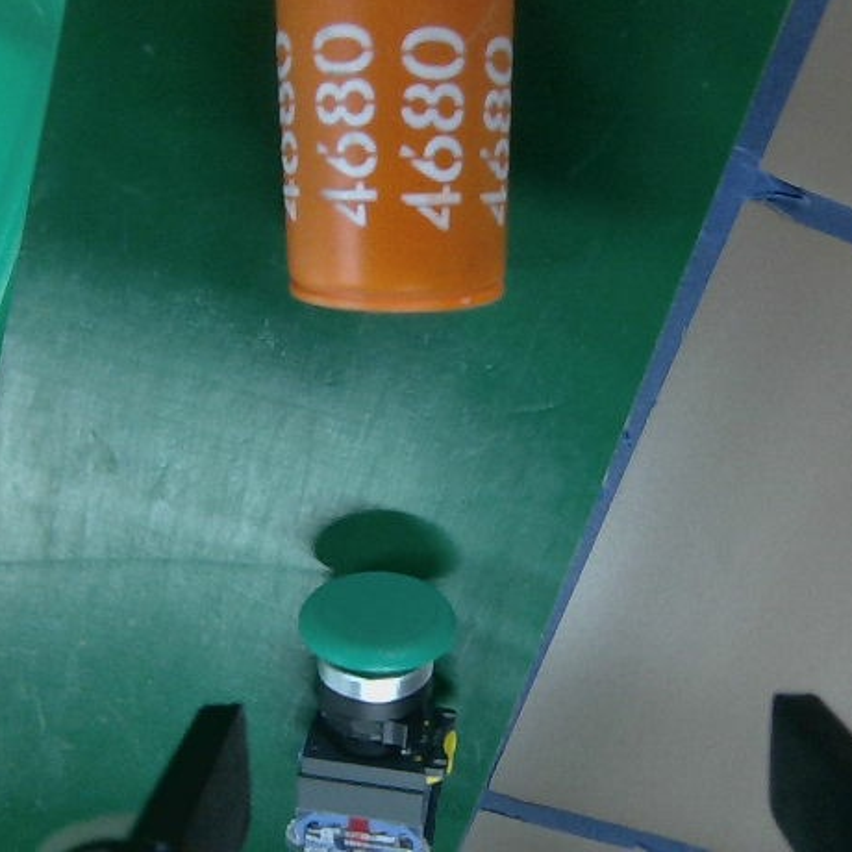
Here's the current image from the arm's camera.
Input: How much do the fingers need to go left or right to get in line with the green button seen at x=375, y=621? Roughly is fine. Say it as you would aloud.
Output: Left: three centimetres
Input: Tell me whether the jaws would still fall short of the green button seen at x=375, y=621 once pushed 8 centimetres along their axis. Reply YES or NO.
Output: NO
